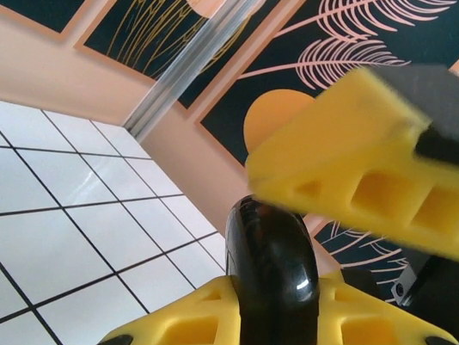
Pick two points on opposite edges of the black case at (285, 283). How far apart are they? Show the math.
Physical size ≈ 1.9 cm
Edge pixels: (237, 291), (318, 278)
Size in pixels = √((318 - 237)² + (291 - 278)²) = 82 px
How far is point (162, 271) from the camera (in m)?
0.434
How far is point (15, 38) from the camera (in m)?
0.447
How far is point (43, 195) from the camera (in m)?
0.380
